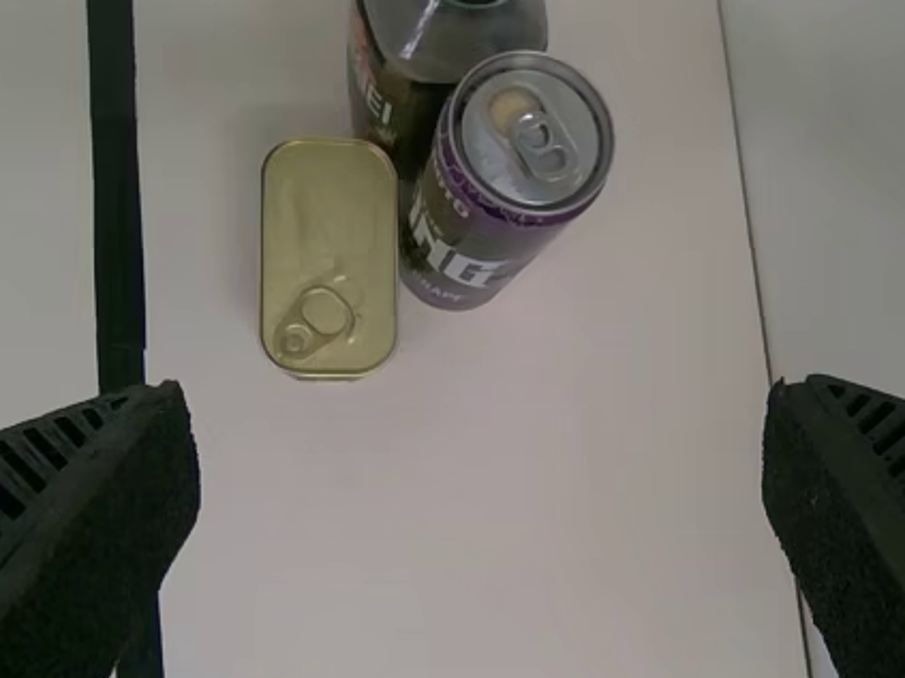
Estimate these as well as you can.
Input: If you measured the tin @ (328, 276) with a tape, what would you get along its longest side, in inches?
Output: 3.9
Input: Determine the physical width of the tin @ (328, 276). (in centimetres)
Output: 5.4
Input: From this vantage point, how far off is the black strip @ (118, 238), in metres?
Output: 0.368
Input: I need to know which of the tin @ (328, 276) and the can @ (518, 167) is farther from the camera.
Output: tin
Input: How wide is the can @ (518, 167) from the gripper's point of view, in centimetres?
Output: 5.3
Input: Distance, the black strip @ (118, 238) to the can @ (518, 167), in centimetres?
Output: 20.8
